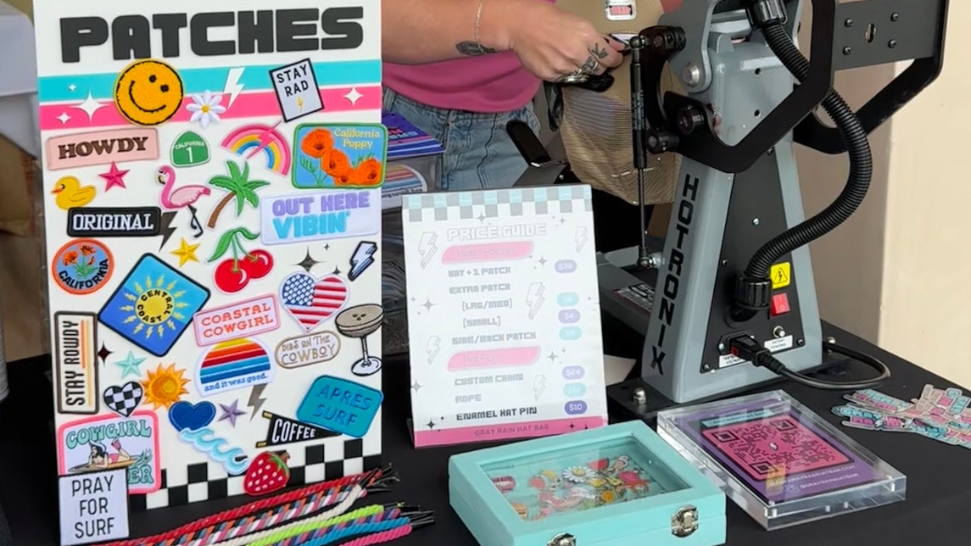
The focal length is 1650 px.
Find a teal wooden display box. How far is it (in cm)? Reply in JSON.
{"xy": [582, 502], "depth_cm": 147.9}
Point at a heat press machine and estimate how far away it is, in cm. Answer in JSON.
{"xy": [760, 64], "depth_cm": 165.6}
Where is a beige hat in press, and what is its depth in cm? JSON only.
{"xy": [611, 103], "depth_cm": 177.2}
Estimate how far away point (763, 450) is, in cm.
158.9
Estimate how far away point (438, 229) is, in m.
1.59
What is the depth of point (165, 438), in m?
1.48
